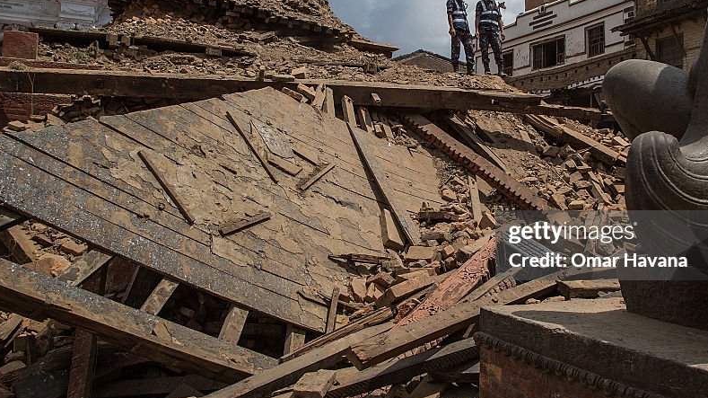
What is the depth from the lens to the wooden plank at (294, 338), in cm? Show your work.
Opposite edges: (292, 325), (292, 353)
Real size parallel to the image plane ≈ 23.4 cm
Apparent size = 353 - 325 = 28 px
Focal length ≈ 550 px
Depth = focal length × real size / apparent size = 550 × 23.4 / 28 = 459.6 cm
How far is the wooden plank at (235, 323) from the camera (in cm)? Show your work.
Opposite edges: (240, 307), (227, 341)
Real size parallel to the image plane ≈ 30.0 cm
Apparent size = √((240 - 227)² + (341 - 307)²) = 36 px
Depth = focal length × real size / apparent size = 550 × 30.0 / 36 = 458.3 cm
